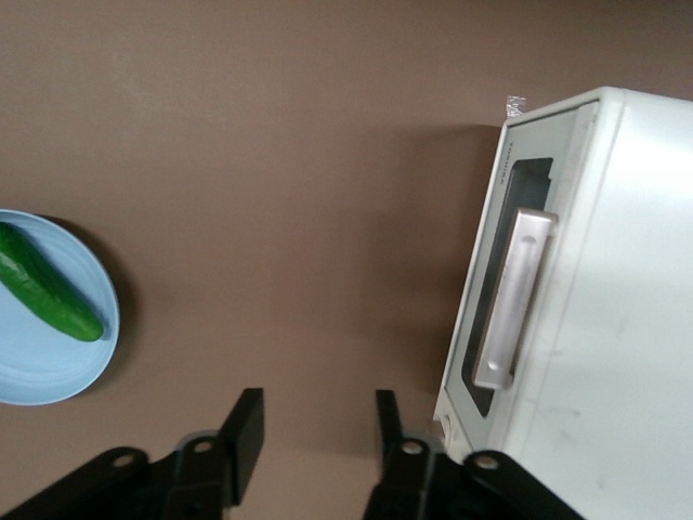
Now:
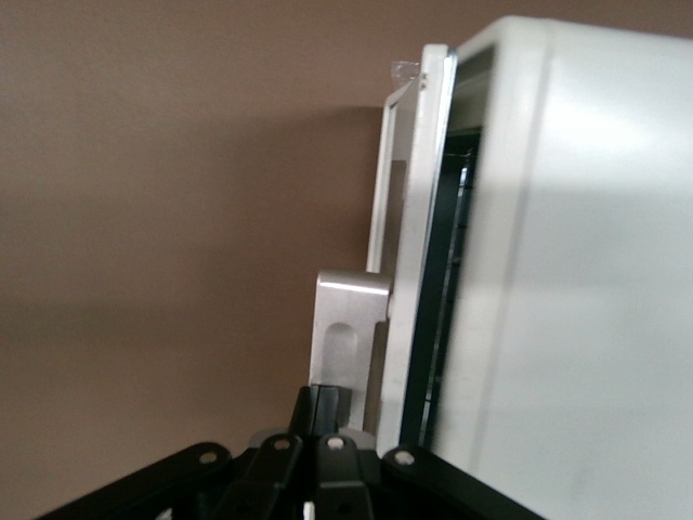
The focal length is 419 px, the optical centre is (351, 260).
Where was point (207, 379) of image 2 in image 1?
[348, 302]
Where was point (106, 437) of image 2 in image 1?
[274, 334]
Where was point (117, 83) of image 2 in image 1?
[325, 96]
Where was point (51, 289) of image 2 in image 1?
[259, 226]
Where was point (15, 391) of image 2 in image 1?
[224, 292]
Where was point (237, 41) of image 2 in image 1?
[404, 75]
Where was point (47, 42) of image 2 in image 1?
[289, 69]
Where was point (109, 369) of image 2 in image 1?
[285, 286]
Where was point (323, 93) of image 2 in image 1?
[455, 113]
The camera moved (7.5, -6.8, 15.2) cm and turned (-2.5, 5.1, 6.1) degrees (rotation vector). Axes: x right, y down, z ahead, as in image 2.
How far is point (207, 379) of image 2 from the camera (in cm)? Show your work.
Same point in image 1: (348, 302)
Lens distortion: small
With the camera's turn undone = (348, 302) rotated by (2.5, -5.1, -6.1) degrees = (314, 286)
Shift in x = 314 - 207 = 107 px
Pixels from centre = 314 - 351 = -37 px
Depth = (focal length * move right - pixels from centre * move ahead) / shift = (419 * 7.5 - (-37) * 15.2) / 107 = (3142.5 - (-562.4)) / 107 = 3704.9 / 107 = 34.6 cm
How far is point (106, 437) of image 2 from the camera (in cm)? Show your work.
Same point in image 1: (274, 334)
Lens distortion: small
With the camera's turn undone = (274, 334) rotated by (2.5, -5.1, -6.1) degrees = (243, 326)
Shift in x = 243 - 106 = 137 px
Pixels from centre = 243 - 351 = -108 px
Depth = (focal length * move right - pixels from centre * move ahead) / shift = (419 * 7.5 - (-108) * 15.2) / 137 = (3142.5 - (-1641.6)) / 137 = 4784.1 / 137 = 34.9 cm
